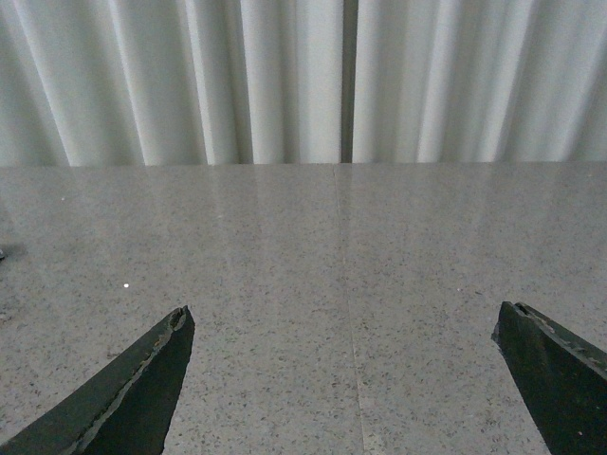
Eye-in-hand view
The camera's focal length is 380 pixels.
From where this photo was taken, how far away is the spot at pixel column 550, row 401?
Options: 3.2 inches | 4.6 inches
3.2 inches
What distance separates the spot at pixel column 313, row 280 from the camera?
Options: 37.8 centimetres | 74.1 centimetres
37.8 centimetres
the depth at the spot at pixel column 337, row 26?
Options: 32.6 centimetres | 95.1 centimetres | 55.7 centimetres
55.7 centimetres
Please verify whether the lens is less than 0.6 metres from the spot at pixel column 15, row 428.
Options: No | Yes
Yes
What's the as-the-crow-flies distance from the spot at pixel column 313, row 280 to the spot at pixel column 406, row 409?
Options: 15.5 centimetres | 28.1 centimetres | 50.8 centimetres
15.5 centimetres
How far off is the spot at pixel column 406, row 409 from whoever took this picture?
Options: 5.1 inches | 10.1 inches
10.1 inches
